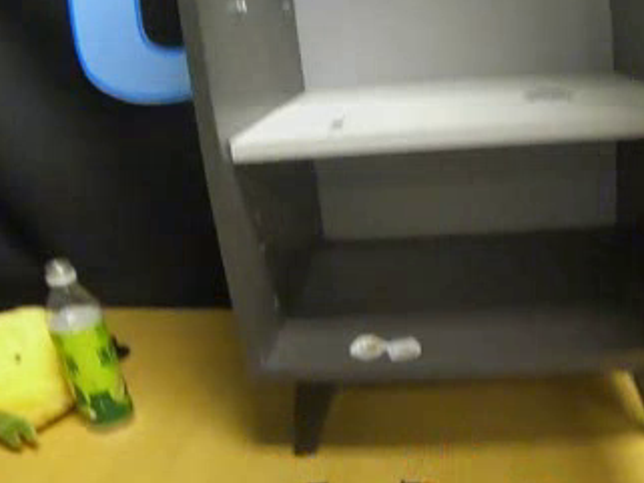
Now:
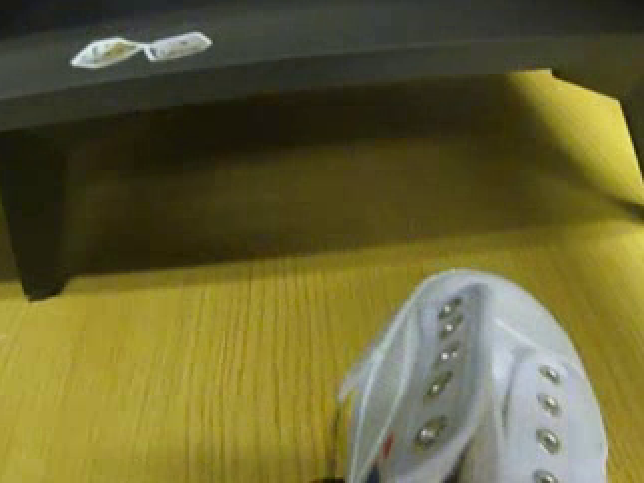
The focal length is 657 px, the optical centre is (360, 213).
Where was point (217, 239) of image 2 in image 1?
[407, 434]
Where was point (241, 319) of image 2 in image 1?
[418, 478]
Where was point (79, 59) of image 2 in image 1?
[353, 349]
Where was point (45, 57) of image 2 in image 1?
[331, 341]
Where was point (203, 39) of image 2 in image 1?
[417, 345]
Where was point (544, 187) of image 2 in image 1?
[592, 411]
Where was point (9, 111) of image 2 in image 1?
[314, 373]
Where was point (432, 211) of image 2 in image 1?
[527, 427]
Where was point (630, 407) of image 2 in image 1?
out of view
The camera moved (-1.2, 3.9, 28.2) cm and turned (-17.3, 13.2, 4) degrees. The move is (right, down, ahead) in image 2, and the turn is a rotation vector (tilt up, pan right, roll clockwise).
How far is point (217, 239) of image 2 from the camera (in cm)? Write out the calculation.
Same point in image 1: (407, 434)
Lens distortion: too large to triangulate
Depth ~ 32.4 cm
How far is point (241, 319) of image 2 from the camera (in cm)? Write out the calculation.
Same point in image 1: (418, 478)
Lens distortion: too large to triangulate
Depth ~ 28.0 cm
